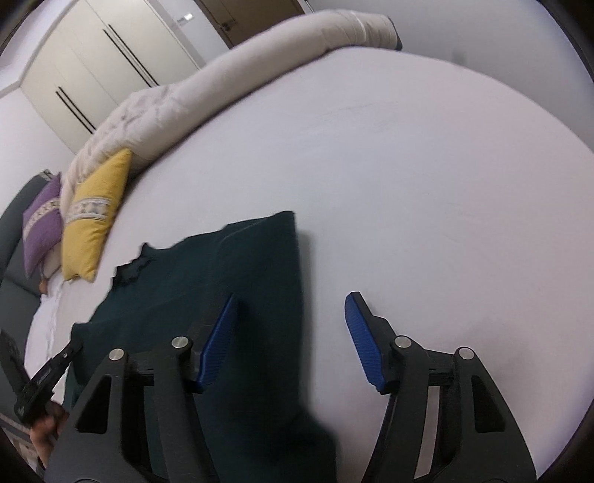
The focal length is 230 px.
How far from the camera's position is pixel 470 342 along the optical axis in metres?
0.075

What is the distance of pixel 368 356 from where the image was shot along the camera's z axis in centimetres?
7.6

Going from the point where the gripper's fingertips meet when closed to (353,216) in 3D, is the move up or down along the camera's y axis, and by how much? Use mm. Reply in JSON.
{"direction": "up", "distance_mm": 50}

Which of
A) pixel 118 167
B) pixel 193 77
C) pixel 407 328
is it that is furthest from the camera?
pixel 118 167

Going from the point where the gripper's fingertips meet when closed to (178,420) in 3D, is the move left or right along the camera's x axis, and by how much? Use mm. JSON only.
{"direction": "left", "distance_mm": 31}

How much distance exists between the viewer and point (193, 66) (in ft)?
4.427

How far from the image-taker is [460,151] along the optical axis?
0.130 m

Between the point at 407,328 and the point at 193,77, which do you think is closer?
the point at 407,328

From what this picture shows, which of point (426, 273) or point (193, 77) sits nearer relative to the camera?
point (426, 273)

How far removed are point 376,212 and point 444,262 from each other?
2.14 inches

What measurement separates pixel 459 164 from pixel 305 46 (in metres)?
0.422

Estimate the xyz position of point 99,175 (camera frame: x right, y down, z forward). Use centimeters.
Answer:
(-50.7, -16.7, 43.7)

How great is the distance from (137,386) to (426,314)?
131 millimetres

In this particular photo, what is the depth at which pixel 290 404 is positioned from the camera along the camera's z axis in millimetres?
102

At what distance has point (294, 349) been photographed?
0.120m

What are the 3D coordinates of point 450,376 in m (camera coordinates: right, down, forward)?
(0.057, 0.049, 0.054)

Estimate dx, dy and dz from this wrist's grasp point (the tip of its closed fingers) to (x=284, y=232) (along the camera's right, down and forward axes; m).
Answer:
(-0.004, -0.041, 0.026)

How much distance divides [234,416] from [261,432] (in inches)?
0.74

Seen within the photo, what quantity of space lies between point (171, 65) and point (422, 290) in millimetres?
2099

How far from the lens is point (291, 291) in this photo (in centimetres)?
13.7

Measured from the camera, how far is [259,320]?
12.9 cm

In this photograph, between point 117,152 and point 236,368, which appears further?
point 117,152

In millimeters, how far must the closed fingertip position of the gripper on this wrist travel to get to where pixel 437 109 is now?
223

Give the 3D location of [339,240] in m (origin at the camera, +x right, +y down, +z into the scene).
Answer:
(0.032, 0.002, 0.140)

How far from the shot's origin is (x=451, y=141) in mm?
138

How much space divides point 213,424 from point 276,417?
4.3 cm

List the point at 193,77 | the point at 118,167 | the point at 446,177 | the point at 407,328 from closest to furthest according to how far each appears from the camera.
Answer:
the point at 407,328 < the point at 446,177 < the point at 193,77 < the point at 118,167
